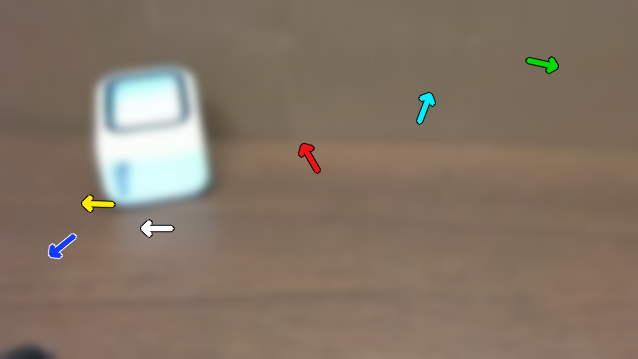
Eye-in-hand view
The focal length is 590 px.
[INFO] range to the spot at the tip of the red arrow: 635 mm
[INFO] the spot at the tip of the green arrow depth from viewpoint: 565 mm
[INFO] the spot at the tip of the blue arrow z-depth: 480 mm
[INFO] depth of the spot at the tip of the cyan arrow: 607 mm
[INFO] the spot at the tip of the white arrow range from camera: 508 mm
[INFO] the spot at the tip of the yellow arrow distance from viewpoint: 556 mm
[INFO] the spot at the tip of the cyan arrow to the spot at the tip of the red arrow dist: 143 mm
